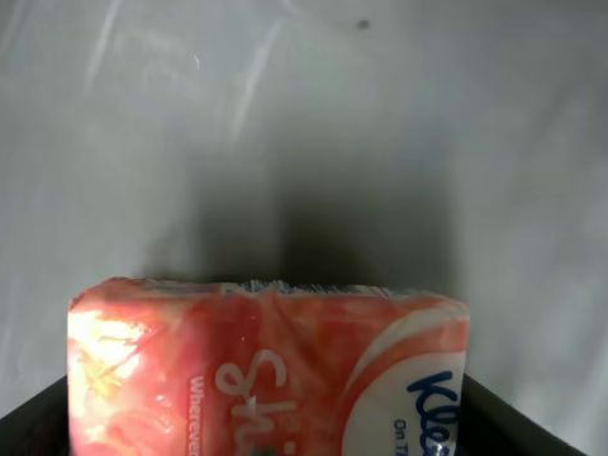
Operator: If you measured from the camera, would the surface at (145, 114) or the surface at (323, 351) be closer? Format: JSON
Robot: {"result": "surface at (323, 351)"}
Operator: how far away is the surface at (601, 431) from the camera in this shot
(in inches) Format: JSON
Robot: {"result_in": 4.7}
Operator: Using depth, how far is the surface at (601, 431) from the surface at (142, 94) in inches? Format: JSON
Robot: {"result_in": 6.0}
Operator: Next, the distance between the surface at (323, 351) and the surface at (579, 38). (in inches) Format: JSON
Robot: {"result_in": 4.0}
